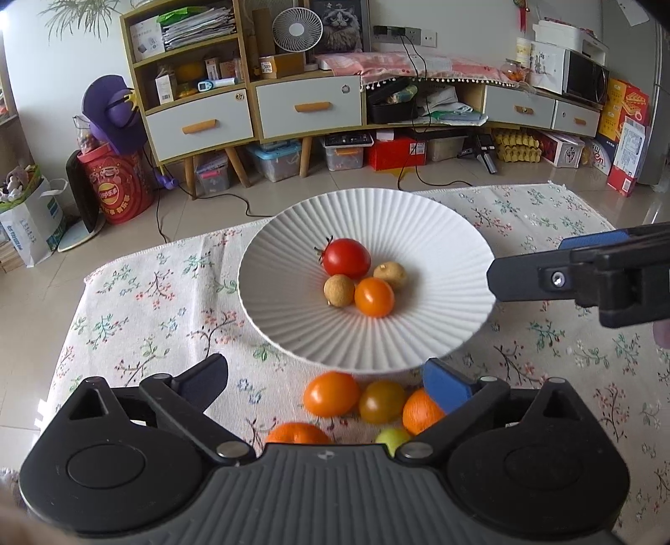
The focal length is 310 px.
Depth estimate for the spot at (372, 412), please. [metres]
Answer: That's 0.185m.
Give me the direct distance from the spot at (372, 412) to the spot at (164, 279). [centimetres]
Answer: Somewhere around 26.1cm.
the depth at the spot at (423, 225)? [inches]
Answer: 11.5in.
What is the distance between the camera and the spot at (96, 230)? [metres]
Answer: It's roughly 1.039m from the lens.
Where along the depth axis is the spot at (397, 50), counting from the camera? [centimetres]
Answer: The spot at (397, 50) sits about 103.7cm away.
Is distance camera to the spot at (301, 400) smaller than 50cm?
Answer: yes
